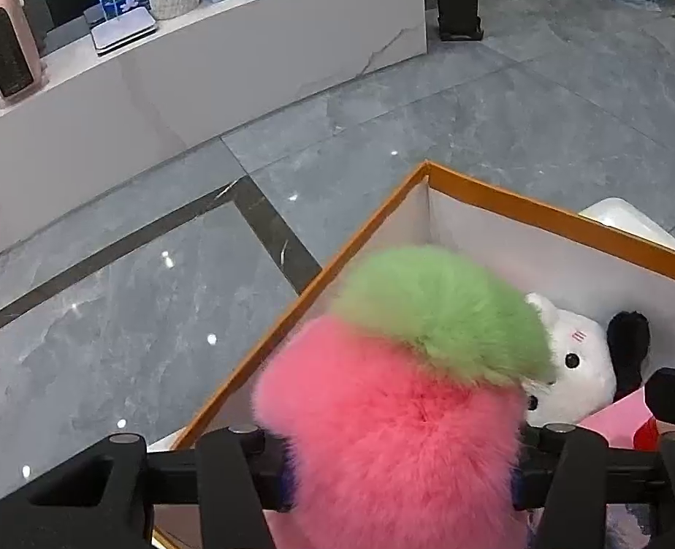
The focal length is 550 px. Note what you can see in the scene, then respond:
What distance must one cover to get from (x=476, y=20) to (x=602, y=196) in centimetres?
76.6

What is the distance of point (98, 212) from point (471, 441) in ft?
4.09

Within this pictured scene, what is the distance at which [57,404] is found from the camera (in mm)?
846

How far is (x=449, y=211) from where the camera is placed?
281 millimetres

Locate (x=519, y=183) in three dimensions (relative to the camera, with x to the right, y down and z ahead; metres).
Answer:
(0.355, -0.182, 1.024)

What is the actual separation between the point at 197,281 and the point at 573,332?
829mm

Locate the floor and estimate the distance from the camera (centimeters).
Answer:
[168,259], 103.4 centimeters

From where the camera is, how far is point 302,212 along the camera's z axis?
1.06 m

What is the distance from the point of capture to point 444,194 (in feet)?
0.90

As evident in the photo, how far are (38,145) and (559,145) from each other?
114.9 cm

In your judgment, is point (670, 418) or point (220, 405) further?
point (220, 405)

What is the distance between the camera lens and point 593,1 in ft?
5.36

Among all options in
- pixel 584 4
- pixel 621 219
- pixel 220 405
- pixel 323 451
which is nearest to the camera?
pixel 323 451

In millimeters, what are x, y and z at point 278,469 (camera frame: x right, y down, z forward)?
(-12, 39, 104)

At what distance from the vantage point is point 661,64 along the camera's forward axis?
1286mm

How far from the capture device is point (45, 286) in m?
1.05

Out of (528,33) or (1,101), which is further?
(528,33)

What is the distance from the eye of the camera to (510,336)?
0.11m
